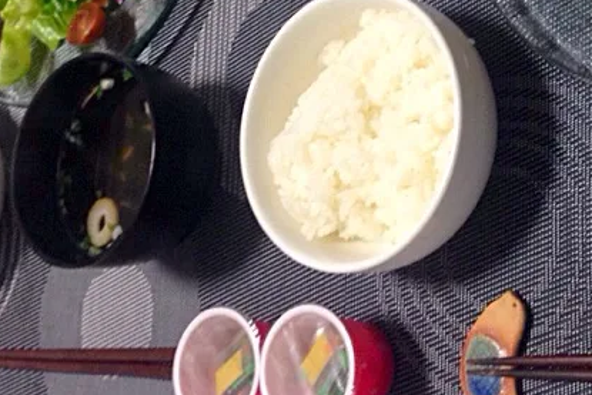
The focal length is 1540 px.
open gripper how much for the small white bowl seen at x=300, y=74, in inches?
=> 4.6in.
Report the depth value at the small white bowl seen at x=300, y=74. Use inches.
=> 26.8in.
